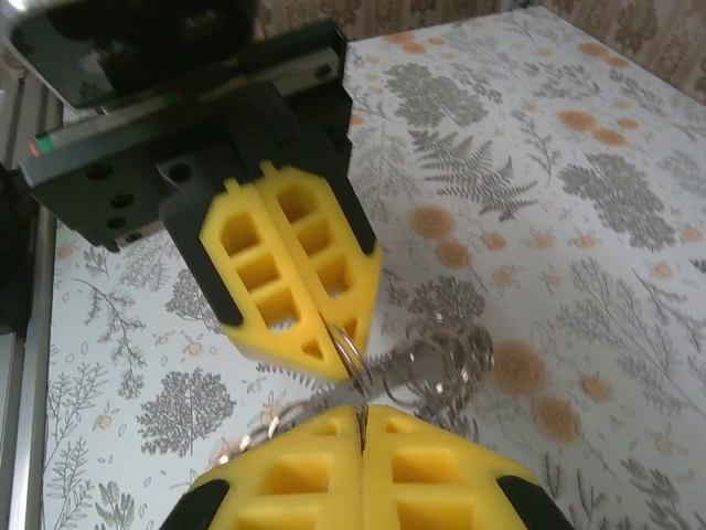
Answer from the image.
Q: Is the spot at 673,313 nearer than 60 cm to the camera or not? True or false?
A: true
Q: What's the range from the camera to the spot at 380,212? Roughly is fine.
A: 40 cm, roughly.
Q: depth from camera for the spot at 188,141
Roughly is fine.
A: It's roughly 12 cm from the lens.
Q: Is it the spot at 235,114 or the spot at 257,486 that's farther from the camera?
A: The spot at 235,114 is farther.
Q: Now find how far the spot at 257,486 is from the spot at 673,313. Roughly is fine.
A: Looks like 37 cm.
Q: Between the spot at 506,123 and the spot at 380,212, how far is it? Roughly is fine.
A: ~20 cm
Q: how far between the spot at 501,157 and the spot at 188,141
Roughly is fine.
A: Roughly 39 cm in a straight line.
